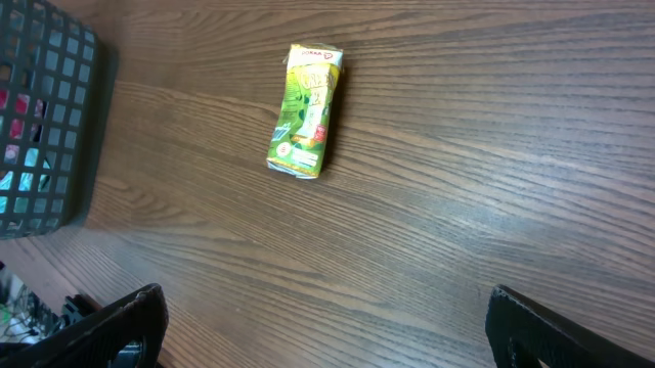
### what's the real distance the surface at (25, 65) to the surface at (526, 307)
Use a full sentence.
The distance of the surface at (25, 65) from the surface at (526, 307) is about 0.63 meters.

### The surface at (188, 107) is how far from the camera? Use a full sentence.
Along the camera's viewing axis, the surface at (188, 107) is 0.48 meters out.

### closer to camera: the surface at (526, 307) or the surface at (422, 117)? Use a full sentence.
Of the surface at (526, 307) and the surface at (422, 117), the shallower in depth is the surface at (526, 307).

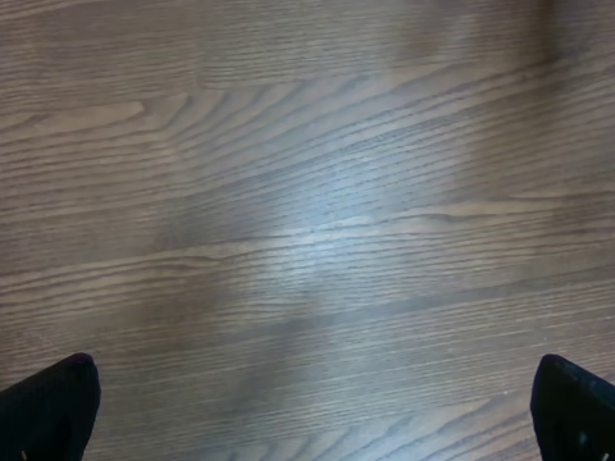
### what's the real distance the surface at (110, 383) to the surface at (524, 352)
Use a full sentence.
The distance of the surface at (110, 383) from the surface at (524, 352) is about 0.34 meters.

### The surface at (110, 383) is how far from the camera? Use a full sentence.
Along the camera's viewing axis, the surface at (110, 383) is 0.32 meters out.

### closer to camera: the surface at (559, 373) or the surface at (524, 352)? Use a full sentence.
Of the surface at (559, 373) and the surface at (524, 352), the shallower in depth is the surface at (559, 373).

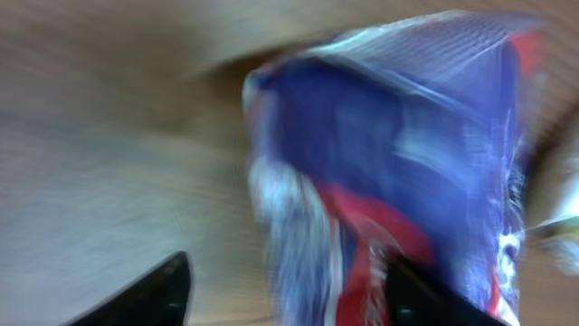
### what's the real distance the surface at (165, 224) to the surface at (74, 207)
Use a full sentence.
The distance of the surface at (165, 224) from the surface at (74, 207) is about 0.04 meters.

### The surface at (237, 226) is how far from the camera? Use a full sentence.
Along the camera's viewing axis, the surface at (237, 226) is 0.16 meters out.

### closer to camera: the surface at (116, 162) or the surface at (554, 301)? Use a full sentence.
Of the surface at (116, 162) and the surface at (554, 301), the shallower in depth is the surface at (116, 162).

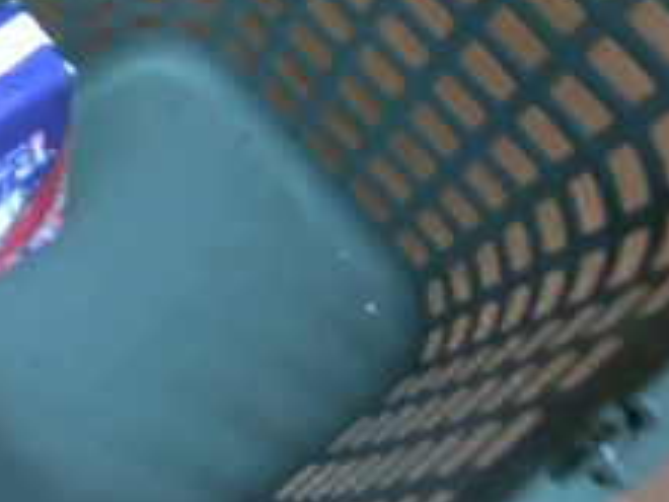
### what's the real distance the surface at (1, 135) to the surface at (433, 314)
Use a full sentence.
The distance of the surface at (1, 135) from the surface at (433, 314) is about 0.23 meters.

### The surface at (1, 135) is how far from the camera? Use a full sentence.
Along the camera's viewing axis, the surface at (1, 135) is 0.37 meters out.

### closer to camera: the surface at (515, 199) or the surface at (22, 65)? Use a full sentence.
Of the surface at (515, 199) and the surface at (22, 65), the shallower in depth is the surface at (22, 65).

